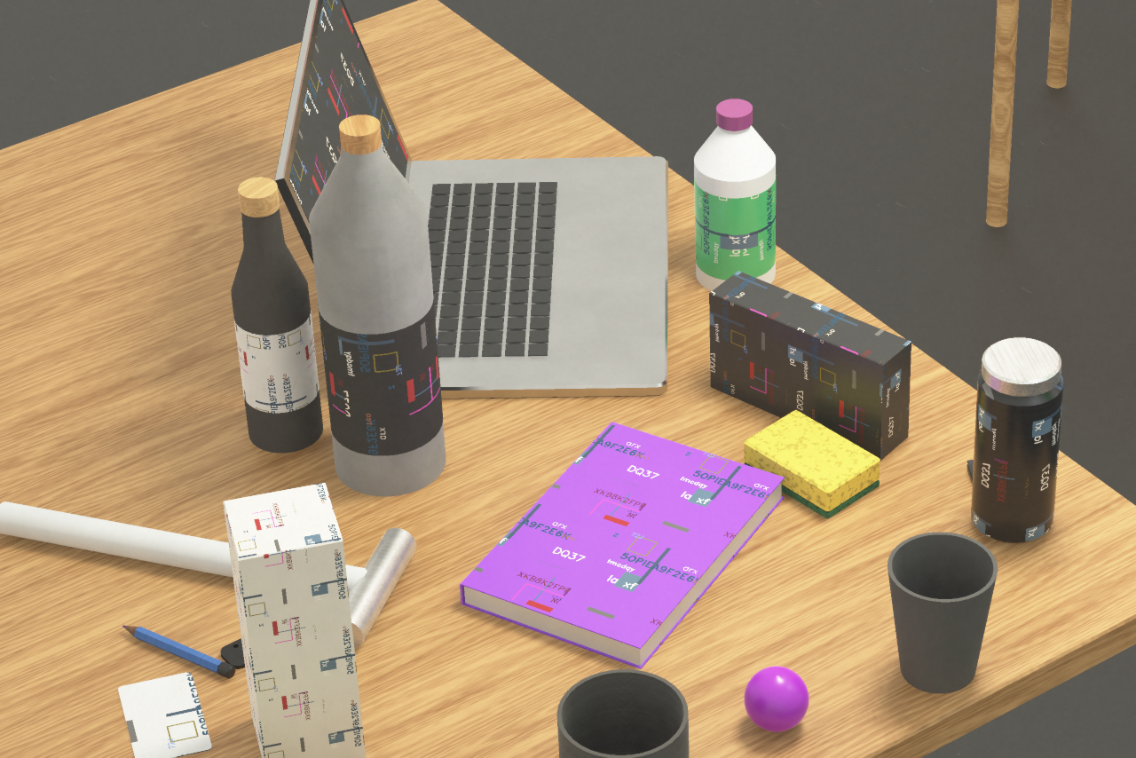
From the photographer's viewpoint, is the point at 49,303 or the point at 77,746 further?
the point at 49,303

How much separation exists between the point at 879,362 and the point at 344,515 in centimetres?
42.9

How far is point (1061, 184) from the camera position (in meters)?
4.22

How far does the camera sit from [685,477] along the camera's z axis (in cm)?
235.2

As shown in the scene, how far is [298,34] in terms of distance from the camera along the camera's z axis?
15.206 feet

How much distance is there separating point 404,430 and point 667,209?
43.7 centimetres

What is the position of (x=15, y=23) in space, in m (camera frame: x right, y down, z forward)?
(-0.849, -0.546, 4.695)

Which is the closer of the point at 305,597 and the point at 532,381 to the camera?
the point at 305,597

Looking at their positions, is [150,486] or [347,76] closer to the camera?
[150,486]

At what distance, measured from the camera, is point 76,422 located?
2474mm

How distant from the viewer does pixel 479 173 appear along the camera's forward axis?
273.2 centimetres

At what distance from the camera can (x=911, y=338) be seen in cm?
393.5

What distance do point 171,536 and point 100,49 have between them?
7.962ft

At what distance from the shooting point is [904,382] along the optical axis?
2376 mm

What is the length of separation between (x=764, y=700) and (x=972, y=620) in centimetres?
15.5

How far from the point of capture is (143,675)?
222.2cm

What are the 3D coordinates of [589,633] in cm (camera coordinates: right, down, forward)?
(1.6, 18.4, 221.7)

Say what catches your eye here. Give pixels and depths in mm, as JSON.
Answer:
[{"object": "box", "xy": [295, 623], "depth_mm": 2054}, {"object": "hammer", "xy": [206, 553], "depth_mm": 2296}]
